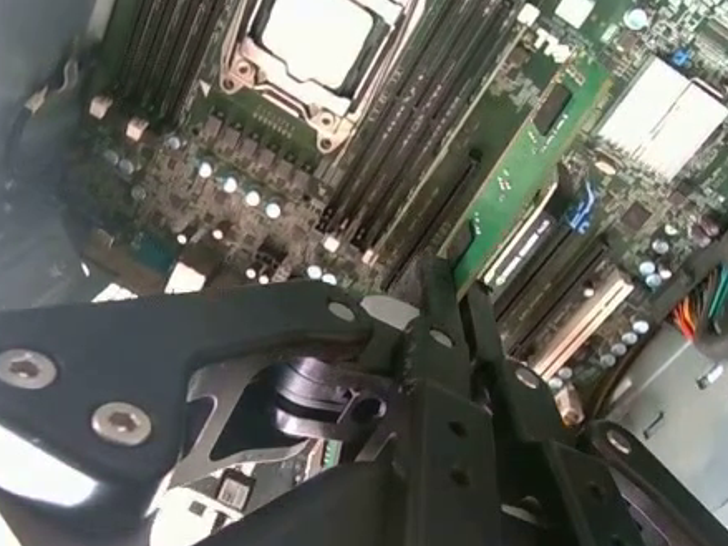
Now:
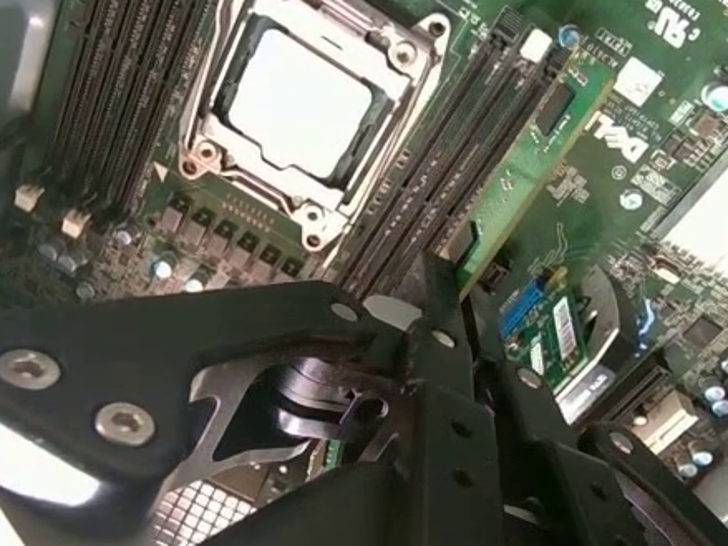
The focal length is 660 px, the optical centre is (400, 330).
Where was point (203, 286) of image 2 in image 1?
[236, 184]
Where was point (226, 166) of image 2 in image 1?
[258, 81]
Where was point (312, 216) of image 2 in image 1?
[326, 121]
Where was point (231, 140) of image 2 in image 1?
[263, 59]
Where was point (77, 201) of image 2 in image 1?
[138, 111]
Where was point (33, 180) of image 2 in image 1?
[105, 93]
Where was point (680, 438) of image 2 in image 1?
[623, 310]
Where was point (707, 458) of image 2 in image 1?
[644, 327]
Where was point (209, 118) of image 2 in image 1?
[246, 41]
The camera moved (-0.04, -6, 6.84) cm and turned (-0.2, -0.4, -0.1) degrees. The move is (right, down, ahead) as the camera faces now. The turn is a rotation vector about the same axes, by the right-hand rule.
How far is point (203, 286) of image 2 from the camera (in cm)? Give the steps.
Same point in image 1: (236, 184)
Lens distortion: small
Corrected for the turn = (236, 184) rotated by (0.2, 0.4, 0.1) degrees = (241, 182)
Parallax in y = 182 - 286 = -104 px
Pixels from centre = 182 - 330 = -148 px
Depth = (focal length * move down - pixels from centre * move ahead) / parallax = (660 * (-6) - (-148) * 6.84) / (-104) = (-3960 - (-1012.32)) / (-104) = -2947.68 / (-104) = 28.3 cm
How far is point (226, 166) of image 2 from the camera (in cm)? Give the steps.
Same point in image 1: (258, 81)
Lens distortion: small
Corrected for the turn = (258, 81) rotated by (0.2, 0.4, 0.1) degrees = (263, 78)
Parallax in y = 78 - 166 = -88 px
Pixels from centre = 78 - 330 = -252 px
Depth = (focal length * move down - pixels from centre * move ahead) / parallax = (660 * (-6) - (-252) * 6.84) / (-88) = (-3960 - (-1723.68)) / (-88) = -2236.32 / (-88) = 25.4 cm
